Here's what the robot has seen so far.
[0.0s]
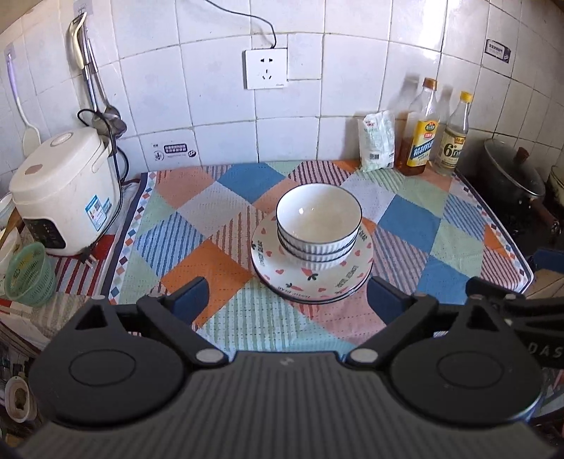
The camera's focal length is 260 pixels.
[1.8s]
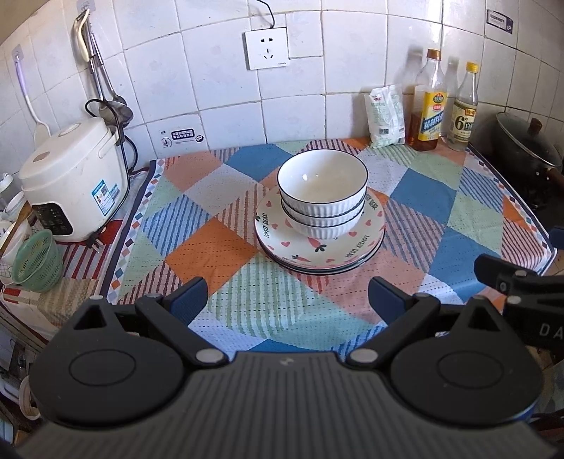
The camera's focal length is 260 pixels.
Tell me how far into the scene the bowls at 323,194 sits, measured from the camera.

14.4 inches

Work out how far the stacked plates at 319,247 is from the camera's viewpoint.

15.3 inches

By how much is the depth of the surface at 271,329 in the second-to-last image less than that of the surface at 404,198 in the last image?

4.2 inches

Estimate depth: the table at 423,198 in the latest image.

18.8 inches

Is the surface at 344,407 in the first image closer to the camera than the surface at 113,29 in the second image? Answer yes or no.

Yes

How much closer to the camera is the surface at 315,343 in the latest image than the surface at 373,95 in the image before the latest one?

9.2 inches

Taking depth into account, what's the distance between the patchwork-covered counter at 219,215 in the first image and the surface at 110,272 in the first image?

10.3 inches

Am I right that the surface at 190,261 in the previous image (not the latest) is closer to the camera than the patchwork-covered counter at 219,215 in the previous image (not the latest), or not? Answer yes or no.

Yes

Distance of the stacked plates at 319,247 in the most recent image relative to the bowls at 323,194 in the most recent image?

3.2 inches

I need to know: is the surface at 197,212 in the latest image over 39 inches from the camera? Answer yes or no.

No

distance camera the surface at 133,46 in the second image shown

17.1 inches

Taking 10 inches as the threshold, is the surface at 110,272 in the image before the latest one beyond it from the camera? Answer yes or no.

Yes

